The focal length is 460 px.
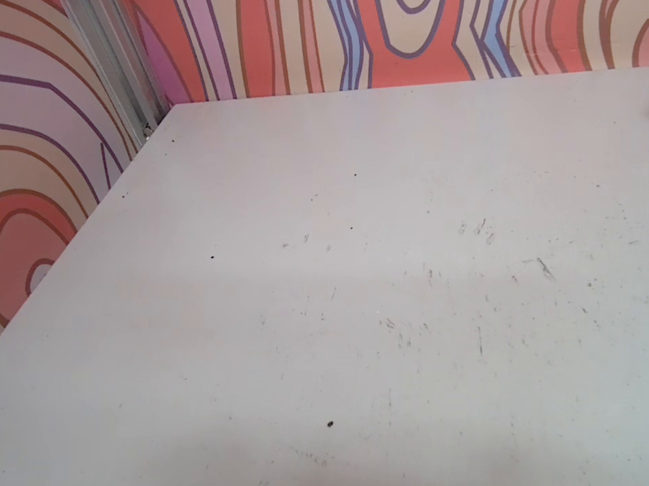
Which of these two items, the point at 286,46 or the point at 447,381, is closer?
the point at 447,381

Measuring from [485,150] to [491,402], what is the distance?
0.615 ft

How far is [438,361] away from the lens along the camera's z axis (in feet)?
0.680

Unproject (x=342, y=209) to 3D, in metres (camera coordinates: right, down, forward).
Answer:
(0.013, -0.019, 0.306)

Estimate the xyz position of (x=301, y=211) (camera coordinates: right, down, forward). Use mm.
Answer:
(-14, -18, 314)

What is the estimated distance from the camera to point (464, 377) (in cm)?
19.8

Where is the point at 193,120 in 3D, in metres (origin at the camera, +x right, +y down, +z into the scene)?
(-0.117, -0.102, 0.443)

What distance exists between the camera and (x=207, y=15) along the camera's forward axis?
44.9 cm

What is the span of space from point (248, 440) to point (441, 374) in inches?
3.57

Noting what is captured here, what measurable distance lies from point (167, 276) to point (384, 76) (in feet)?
0.883

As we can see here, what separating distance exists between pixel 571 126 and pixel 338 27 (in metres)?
0.218

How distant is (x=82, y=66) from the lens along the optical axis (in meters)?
0.440

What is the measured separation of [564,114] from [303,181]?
194 millimetres

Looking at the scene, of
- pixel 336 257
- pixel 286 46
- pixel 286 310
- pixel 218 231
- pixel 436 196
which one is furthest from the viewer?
pixel 286 46

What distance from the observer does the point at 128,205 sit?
1.191ft

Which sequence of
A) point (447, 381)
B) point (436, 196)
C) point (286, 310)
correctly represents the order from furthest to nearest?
1. point (436, 196)
2. point (286, 310)
3. point (447, 381)

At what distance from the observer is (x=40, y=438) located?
225 mm

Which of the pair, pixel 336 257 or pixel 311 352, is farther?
pixel 336 257

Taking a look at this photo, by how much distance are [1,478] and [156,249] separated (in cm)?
14.7

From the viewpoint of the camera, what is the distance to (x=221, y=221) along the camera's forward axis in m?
0.324

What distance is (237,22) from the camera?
447mm

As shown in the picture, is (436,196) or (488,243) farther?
(436,196)

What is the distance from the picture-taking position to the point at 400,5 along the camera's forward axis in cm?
40.7
